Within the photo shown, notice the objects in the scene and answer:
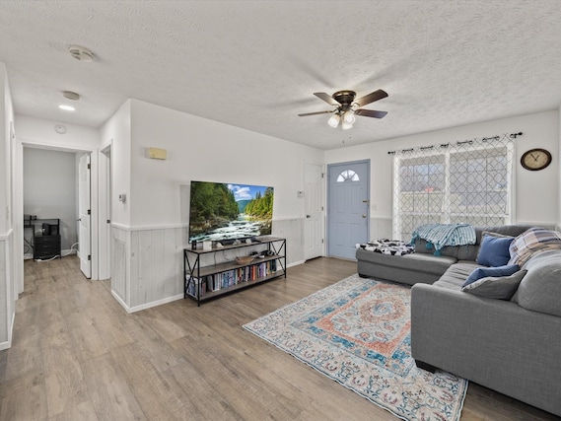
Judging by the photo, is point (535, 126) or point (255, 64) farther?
point (535, 126)

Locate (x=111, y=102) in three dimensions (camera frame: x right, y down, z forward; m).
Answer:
(-1.98, -1.28, 3.17)

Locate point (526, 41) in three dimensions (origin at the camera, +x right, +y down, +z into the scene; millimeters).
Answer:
(1835, -1252, 1855)

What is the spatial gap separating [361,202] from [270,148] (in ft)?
7.09

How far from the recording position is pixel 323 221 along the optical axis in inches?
231

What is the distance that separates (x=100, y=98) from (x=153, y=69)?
113cm

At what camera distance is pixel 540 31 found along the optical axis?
174cm

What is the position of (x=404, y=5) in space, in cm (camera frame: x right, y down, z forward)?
(75, -123, 154)

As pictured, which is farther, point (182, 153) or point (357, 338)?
point (182, 153)

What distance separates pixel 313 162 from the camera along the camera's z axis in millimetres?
5532

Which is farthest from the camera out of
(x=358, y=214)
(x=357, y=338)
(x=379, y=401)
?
(x=358, y=214)

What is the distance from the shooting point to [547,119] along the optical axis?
331cm

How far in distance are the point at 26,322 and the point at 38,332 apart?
1.14 ft

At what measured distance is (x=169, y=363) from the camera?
2.11m

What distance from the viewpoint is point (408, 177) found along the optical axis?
460 centimetres

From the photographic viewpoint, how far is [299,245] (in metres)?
5.22

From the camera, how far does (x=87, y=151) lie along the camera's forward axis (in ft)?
13.9

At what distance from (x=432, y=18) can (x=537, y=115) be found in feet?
9.99

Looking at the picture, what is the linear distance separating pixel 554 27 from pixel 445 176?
2716 millimetres

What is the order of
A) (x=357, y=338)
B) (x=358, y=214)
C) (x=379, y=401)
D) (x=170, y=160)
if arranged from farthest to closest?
1. (x=358, y=214)
2. (x=170, y=160)
3. (x=357, y=338)
4. (x=379, y=401)

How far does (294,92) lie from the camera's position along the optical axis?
279 centimetres

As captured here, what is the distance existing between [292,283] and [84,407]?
2.71 metres
